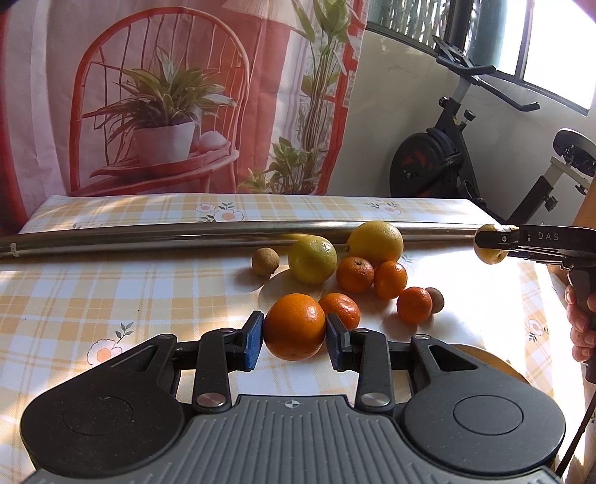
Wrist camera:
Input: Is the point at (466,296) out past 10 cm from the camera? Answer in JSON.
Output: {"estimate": true}
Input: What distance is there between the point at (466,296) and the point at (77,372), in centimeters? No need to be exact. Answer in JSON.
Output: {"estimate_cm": 41}
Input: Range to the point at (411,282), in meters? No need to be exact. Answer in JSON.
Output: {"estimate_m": 0.30}
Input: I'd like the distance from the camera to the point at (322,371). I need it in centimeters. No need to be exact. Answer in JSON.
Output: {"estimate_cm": 20}
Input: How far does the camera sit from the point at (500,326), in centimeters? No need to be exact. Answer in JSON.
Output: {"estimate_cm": 26}
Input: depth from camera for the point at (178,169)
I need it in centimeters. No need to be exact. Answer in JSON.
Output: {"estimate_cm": 55}
